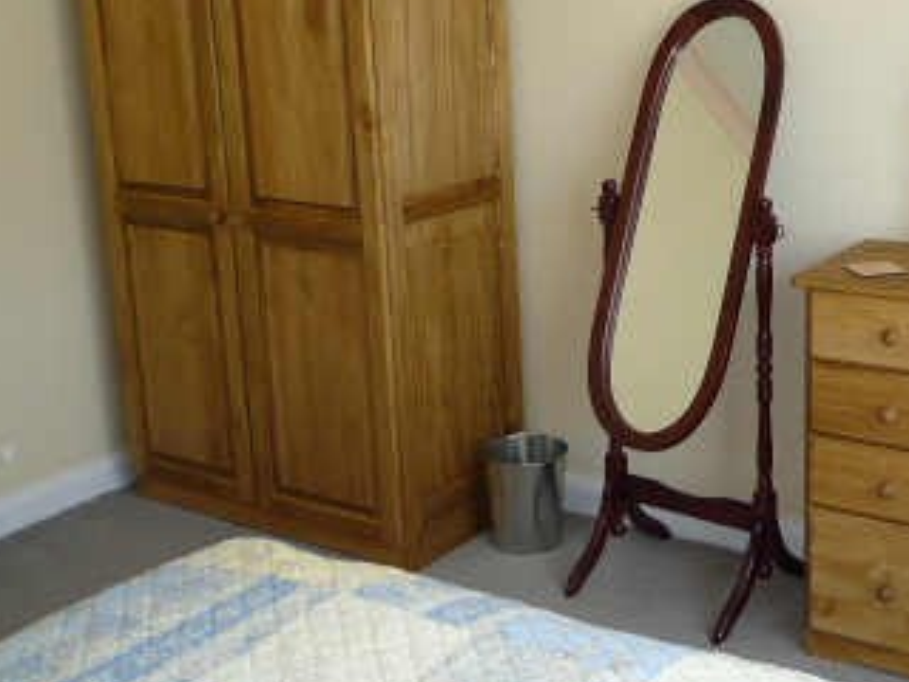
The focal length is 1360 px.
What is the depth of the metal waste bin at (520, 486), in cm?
354.7
